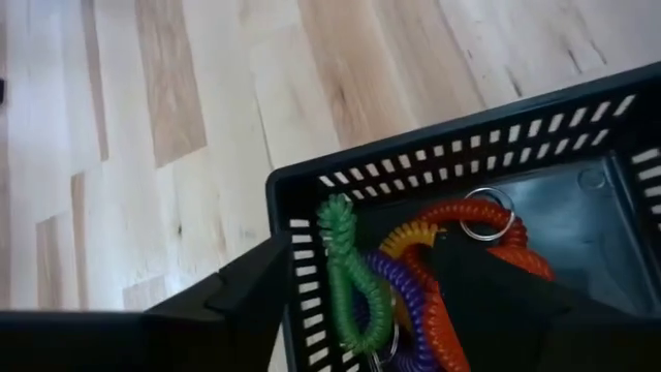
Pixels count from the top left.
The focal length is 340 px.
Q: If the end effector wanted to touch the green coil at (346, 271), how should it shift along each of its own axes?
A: Left: 0.4 cm / down: 2.9 cm / forward: 2.7 cm.
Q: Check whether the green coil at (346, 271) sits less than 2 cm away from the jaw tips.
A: Nope.
